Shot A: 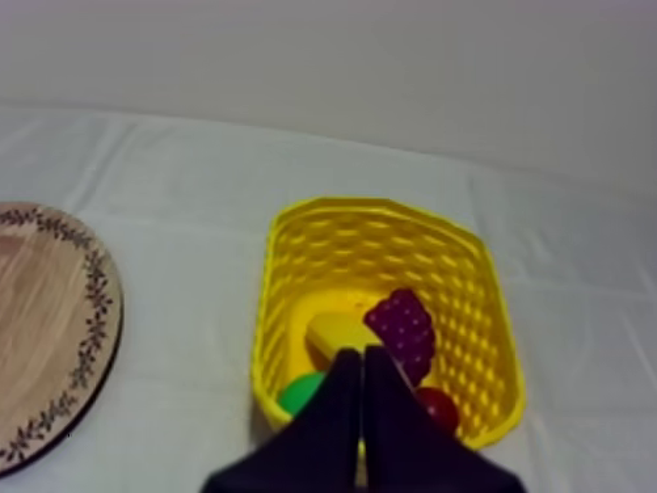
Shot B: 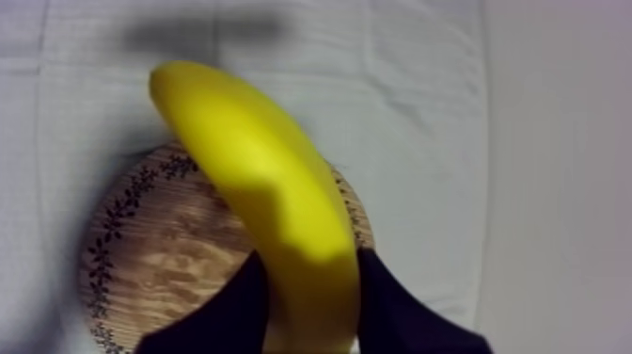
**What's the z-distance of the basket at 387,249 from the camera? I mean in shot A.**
446 millimetres

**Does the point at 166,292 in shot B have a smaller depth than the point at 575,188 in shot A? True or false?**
true

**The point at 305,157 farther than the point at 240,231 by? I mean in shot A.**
102 millimetres

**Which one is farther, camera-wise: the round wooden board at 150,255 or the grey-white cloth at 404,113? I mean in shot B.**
the grey-white cloth

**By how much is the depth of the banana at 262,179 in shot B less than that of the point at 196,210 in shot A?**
425 millimetres

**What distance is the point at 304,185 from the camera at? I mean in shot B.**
101 millimetres

